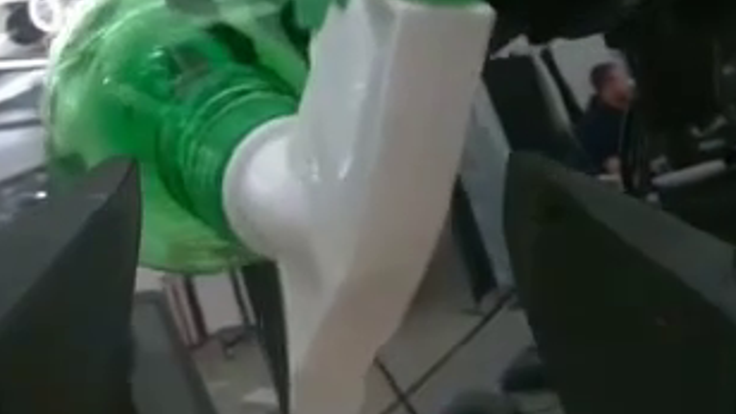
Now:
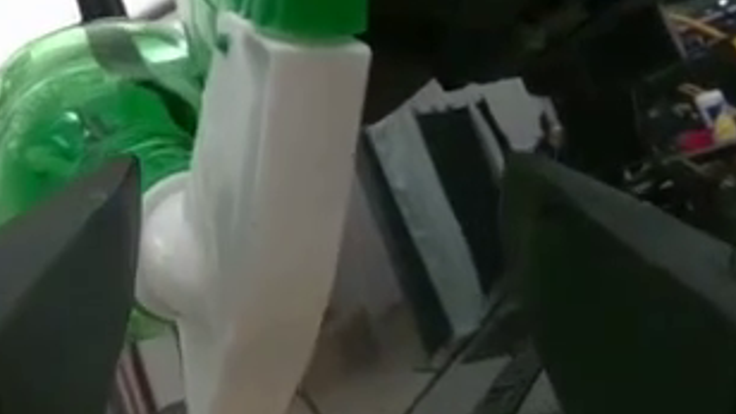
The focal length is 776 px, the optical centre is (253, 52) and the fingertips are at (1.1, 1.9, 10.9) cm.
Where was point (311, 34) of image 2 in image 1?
out of view
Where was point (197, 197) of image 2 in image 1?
[304, 143]
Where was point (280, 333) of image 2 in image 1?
[386, 277]
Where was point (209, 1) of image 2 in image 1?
out of view
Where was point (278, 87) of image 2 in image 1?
[402, 44]
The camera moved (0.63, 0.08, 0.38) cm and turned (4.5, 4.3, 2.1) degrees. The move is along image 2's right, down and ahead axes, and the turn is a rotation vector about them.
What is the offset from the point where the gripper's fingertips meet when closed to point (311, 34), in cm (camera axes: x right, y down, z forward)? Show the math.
Same point in image 1: out of view, so can't triangulate
Depth ≈ 9.7 cm
Right of the camera = (x − centre x) × depth / focal length = (311 − 253) × 9.7 / 776 = 0.7 cm
Down from the camera = (y − centre y) × depth / focal length = (34 − 52) × 9.7 / 776 = -0.2 cm
From the fingertips = (right, down, depth) − fingertips = (0.7, -0.2, 9.7) − (1.1, 1.9, 10.9) = (-0.4, -2.1, -1.2) cm
If I closed now, would that point be between the fingertips? no
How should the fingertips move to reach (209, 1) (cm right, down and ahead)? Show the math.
Same point in image 1: out of view, so can't triangulate
Depth ≈ 13.4 cm
Right of the camera = (x − centre x) × depth / focal length = (209 − 253) × 13.4 / 776 = -0.8 cm
Down from the camera = (y − centre y) × depth / focal length = (1 − 52) × 13.4 / 776 = -0.9 cm
From the fingertips = (right, down, depth) − fingertips = (-0.8, -0.9, 13.4) − (1.1, 1.9, 10.9) = (-1.9, -2.8, 2.5) cm
If I closed now, would that point be between the fingertips? no
